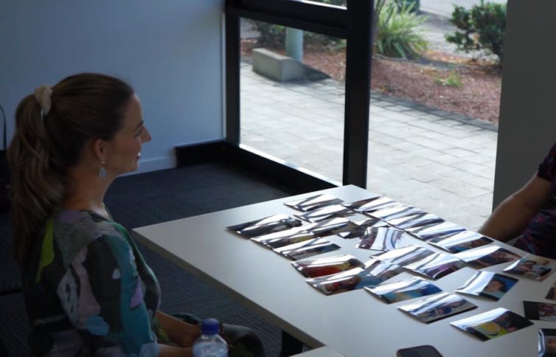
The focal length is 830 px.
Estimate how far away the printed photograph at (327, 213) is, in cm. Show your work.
Endpoints: (294, 215), (353, 211)
Physical span ≈ 18.9 cm
Apparent span = √((353 - 294)² + (215 - 211)²) = 59 px
Depth = focal length · physical span / apparent span = 830 · 18.9 / 59 = 265.9 cm
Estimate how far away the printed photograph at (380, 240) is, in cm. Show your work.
Endpoints: (360, 238), (401, 238)
Physical span ≈ 12.0 cm
Apparent span = 401 - 360 = 41 px
Depth = focal length · physical span / apparent span = 830 · 12.0 / 41 = 242.9 cm
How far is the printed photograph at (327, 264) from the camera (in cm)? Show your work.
Endpoints: (296, 270), (361, 261)
Physical span ≈ 17.6 cm
Apparent span = √((361 - 296)² + (270 - 261)²) = 66 px
Depth = focal length · physical span / apparent span = 830 · 17.6 / 66 = 221.3 cm
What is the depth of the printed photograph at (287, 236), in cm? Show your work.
Endpoints: (252, 240), (315, 235)
Physical span ≈ 18.8 cm
Apparent span = √((315 - 252)² + (240 - 235)²) = 63 px
Depth = focal length · physical span / apparent span = 830 · 18.8 / 63 = 247.7 cm
